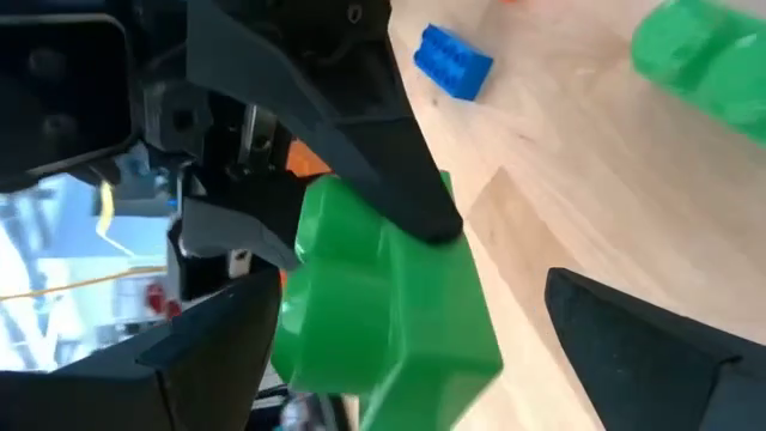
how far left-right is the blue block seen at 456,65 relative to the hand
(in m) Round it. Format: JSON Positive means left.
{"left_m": -0.04}

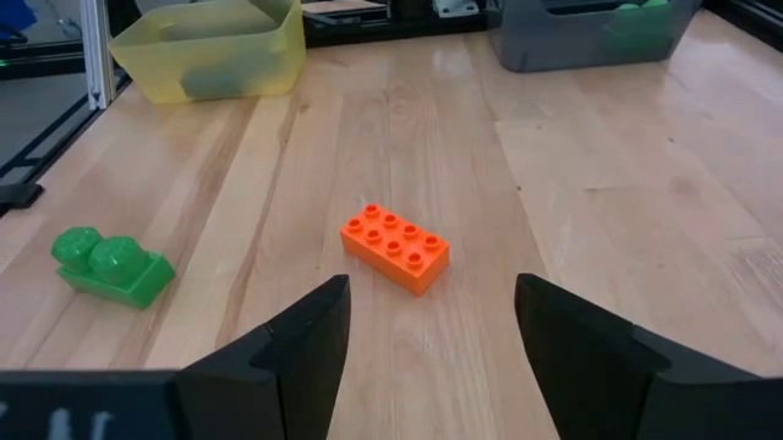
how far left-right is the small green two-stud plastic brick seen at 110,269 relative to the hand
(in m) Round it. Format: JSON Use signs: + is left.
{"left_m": 0.17}

